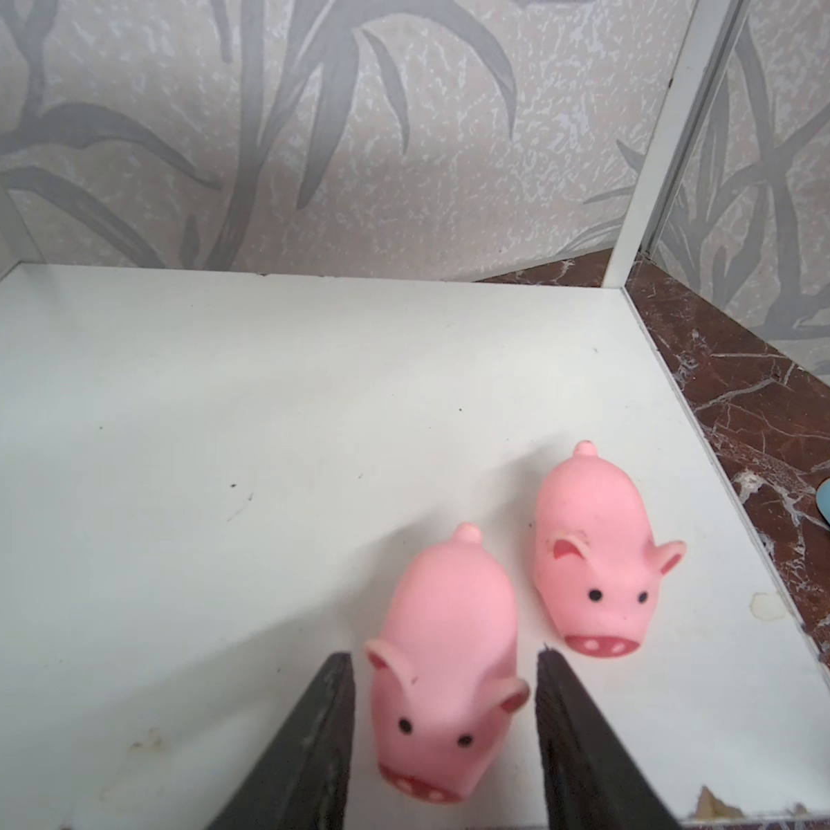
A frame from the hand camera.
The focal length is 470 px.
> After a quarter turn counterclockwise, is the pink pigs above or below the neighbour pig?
Below.
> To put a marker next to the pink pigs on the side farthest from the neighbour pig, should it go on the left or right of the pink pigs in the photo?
Left.
